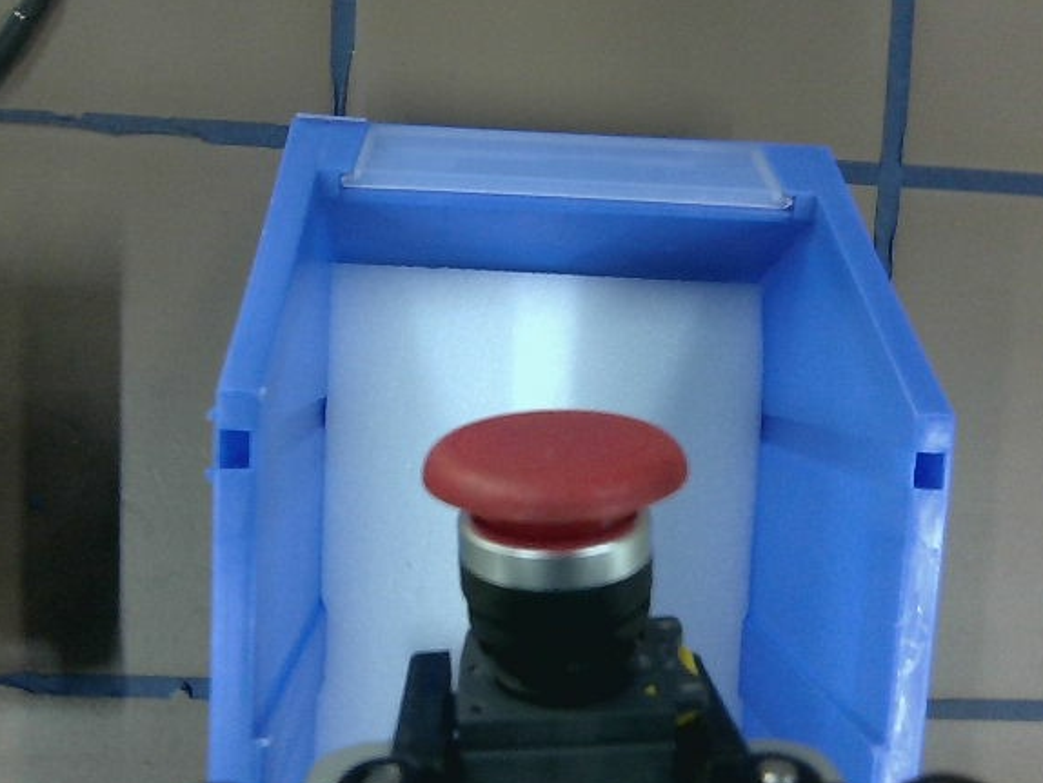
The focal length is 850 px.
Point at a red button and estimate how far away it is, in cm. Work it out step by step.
Location: (551, 480)
Edge pixels: (424, 478), (684, 478)
Size in the image = 684 − 424 = 260 px
Physical size ≈ 4.2 cm
Distance = focal length × physical size / size in the image = 850 × 4.2 / 260 = 13.7 cm
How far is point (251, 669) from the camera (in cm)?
23.0
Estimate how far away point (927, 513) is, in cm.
23.8
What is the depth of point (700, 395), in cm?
34.2
